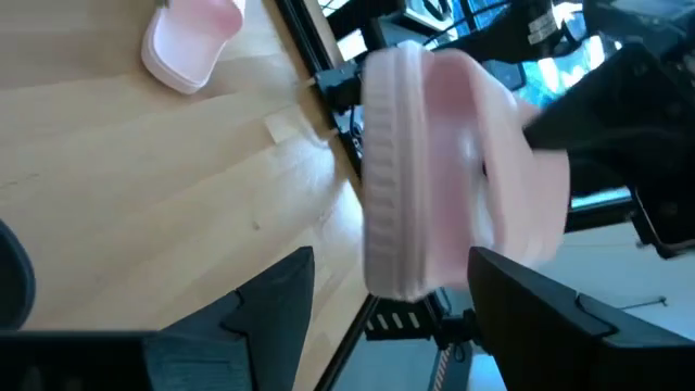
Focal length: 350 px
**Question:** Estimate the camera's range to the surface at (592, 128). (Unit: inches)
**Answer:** 7.1

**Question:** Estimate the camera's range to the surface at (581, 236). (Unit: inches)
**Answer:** 115.8

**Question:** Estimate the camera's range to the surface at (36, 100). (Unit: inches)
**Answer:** 12.2

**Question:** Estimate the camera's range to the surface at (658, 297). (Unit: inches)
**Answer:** 110.9

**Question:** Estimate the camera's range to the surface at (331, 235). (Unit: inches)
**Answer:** 24.8

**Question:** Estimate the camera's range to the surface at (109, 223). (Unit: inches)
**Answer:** 13.2

